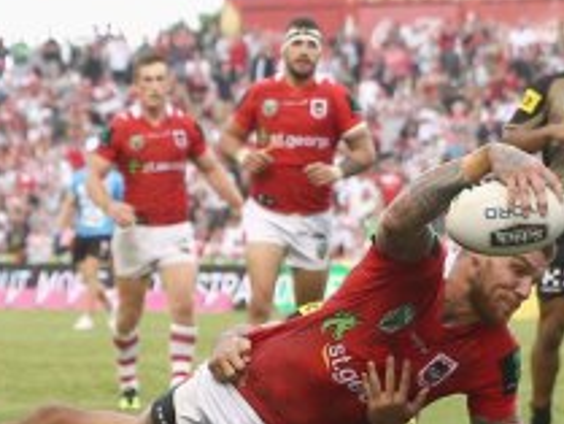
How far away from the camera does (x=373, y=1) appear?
66.0 meters

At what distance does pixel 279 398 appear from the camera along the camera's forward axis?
8319 mm

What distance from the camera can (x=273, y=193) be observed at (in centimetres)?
1905

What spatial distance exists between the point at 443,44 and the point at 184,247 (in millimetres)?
27369

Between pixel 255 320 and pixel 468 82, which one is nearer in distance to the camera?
pixel 255 320

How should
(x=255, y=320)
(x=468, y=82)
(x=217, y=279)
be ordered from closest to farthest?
(x=255, y=320)
(x=217, y=279)
(x=468, y=82)

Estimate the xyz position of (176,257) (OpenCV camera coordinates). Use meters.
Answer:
(-0.88, 0.38, 20.06)

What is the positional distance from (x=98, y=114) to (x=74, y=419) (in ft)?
131

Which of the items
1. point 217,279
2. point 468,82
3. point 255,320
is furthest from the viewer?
point 468,82

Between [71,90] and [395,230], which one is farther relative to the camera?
[71,90]

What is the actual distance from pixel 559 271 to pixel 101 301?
19073 mm

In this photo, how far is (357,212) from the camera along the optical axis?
1597 inches

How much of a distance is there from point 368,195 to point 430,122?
3.13 m

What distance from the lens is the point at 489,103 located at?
145 ft

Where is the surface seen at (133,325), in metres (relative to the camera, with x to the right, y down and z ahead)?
(-1.18, 0.90, 19.06)

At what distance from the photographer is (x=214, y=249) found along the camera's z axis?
4146 cm

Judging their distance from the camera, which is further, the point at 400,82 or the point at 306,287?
the point at 400,82

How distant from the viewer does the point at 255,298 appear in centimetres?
1846

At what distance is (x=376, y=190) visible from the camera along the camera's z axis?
40.5 m

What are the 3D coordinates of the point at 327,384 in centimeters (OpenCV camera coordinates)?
(16, 59, 827)

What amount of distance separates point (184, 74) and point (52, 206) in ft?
15.4

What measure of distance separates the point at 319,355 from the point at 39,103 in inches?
1674

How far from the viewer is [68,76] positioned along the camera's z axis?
5115cm
